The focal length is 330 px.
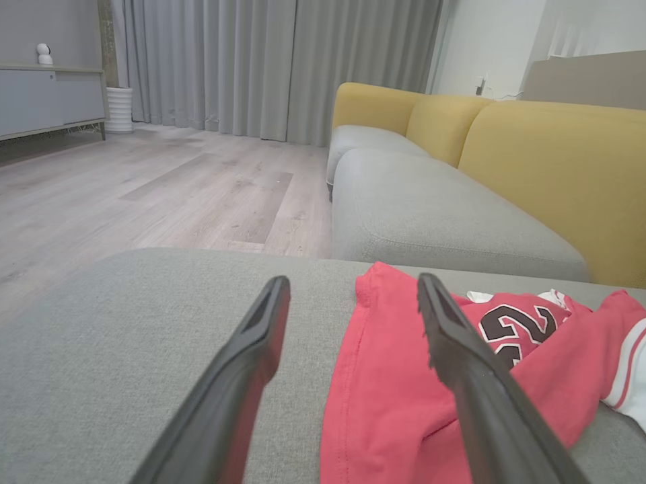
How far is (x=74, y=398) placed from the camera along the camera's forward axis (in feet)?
0.794

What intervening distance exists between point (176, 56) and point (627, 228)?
4.101 m

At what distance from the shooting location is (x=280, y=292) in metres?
0.099

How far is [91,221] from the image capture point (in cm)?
137.7

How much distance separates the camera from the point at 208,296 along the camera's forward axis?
0.369 meters

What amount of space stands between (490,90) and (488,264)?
6.217ft

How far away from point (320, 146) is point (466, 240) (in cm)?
334.3

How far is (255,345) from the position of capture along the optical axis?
7.9 centimetres

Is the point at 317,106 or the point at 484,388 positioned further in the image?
the point at 317,106

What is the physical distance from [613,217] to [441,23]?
3382 millimetres

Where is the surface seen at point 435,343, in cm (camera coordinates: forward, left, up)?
(8.2, -2.9, -2.6)

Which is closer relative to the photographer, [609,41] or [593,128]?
[593,128]

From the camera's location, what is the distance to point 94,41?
115.51 inches

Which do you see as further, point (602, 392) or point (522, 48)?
point (522, 48)

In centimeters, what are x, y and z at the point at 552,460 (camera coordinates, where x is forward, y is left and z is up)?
(4.8, -3.7, -3.6)

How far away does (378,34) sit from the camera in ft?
11.326

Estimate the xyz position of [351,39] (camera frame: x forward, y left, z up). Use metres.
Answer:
(3.478, -0.301, 2.124)

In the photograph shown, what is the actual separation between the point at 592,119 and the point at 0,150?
3074 mm

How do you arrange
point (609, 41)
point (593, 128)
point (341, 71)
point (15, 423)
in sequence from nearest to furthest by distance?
point (15, 423)
point (593, 128)
point (609, 41)
point (341, 71)

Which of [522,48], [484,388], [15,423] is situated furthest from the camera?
[522,48]

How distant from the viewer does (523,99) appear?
171.2 cm

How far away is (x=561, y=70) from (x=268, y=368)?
1934 millimetres

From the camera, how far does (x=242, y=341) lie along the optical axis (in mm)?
80
